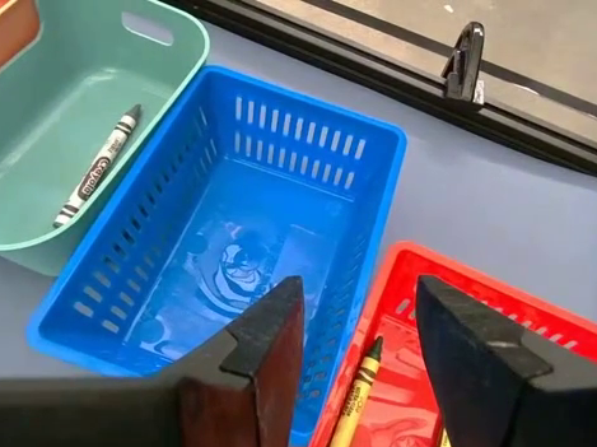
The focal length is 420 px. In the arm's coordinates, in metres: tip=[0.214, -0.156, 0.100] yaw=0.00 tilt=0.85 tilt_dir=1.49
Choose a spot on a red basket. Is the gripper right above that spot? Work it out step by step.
Red basket: at (399, 427)
Going straight down, the gripper lands at: (337, 344)
Error right in the image: about 0.036 m
Error up in the image: about -0.027 m
Image right, in the arm's axes = (cos(yaw), sin(yaw)) = (cos(0.00), sin(0.00)) = (1.000, 0.000)
Image up, in the arm's axes = (-sin(yaw), cos(yaw)) = (0.000, 1.000)
Move = error right * image right + error up * image up = 0.036 * (1.000, 0.000) + (-0.027) * (0.000, 1.000) = (0.036, -0.027) m
Target = tip + move = (0.214, -0.156) + (0.036, -0.027) = (0.250, -0.183) m
Distance to move = sqrt(0.036^2 + (-0.027)^2) = 0.045 m
Lined up (within 0.02 m)? 0.045 >= 0.02, so no
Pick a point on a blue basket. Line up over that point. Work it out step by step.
Blue basket: at (250, 204)
Going straight down, the gripper lands at: (337, 344)
Error right in the image: about -0.044 m
Error up in the image: about 0.090 m
Image right, in the arm's axes = (cos(yaw), sin(yaw)) = (cos(0.00), sin(0.00)) = (1.000, 0.000)
Image up, in the arm's axes = (-sin(yaw), cos(yaw)) = (0.000, 1.000)
Move = error right * image right + error up * image up = -0.044 * (1.000, 0.000) + 0.090 * (0.000, 1.000) = (-0.044, 0.090) m
Target = tip + move = (0.214, -0.156) + (-0.044, 0.090) = (0.170, -0.066) m
Distance to move = sqrt((-0.044)^2 + 0.090^2) = 0.100 m
Lined up to begin with (within 0.02 m)? 0.100 >= 0.02, so no
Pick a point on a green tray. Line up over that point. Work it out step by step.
Green tray: at (116, 52)
Going straight down, the gripper lands at: (337, 344)
Error right in the image: about -0.134 m
Error up in the image: about 0.182 m
Image right, in the arm's axes = (cos(yaw), sin(yaw)) = (cos(0.00), sin(0.00)) = (1.000, 0.000)
Image up, in the arm's axes = (-sin(yaw), cos(yaw)) = (0.000, 1.000)
Move = error right * image right + error up * image up = -0.134 * (1.000, 0.000) + 0.182 * (0.000, 1.000) = (-0.134, 0.182) m
Target = tip + move = (0.214, -0.156) + (-0.134, 0.182) = (0.080, 0.026) m
Distance to move = sqrt((-0.134)^2 + 0.182^2) = 0.226 m
Lined up to begin with (within 0.02 m)? 0.226 >= 0.02, so no
